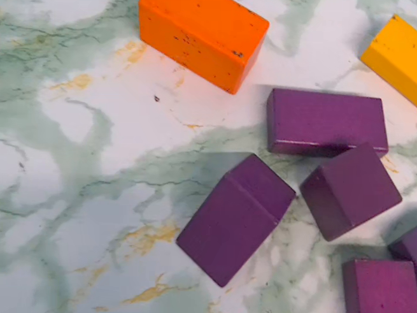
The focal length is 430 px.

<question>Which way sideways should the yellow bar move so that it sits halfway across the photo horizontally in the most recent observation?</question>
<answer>left</answer>
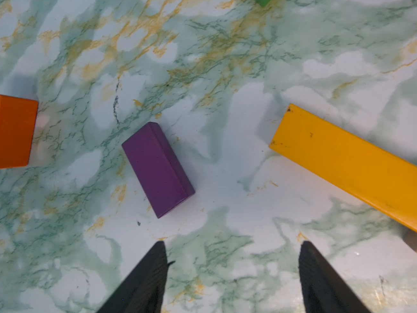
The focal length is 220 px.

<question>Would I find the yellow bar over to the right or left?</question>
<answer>right</answer>
